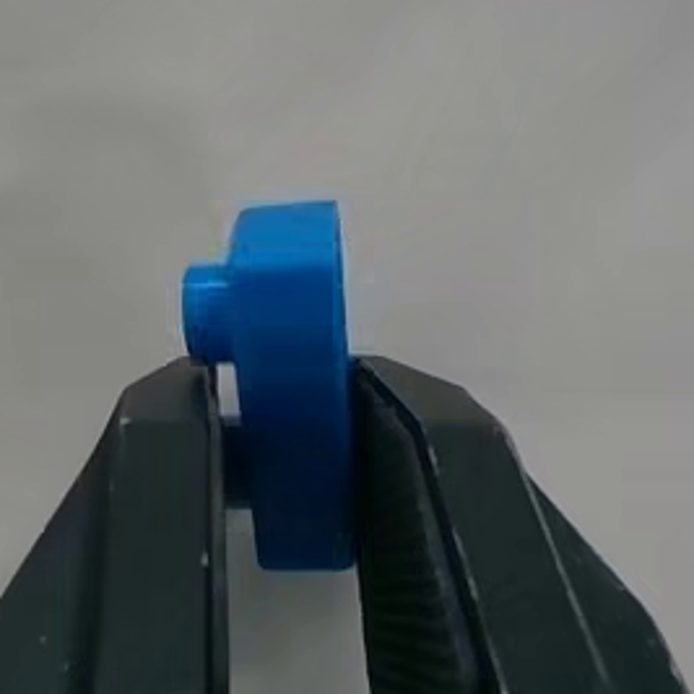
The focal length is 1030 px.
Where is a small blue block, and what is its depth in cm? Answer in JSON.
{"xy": [282, 365], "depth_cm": 8.7}
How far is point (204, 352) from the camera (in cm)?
9.0
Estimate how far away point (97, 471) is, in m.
0.075
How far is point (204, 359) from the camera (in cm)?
9.0
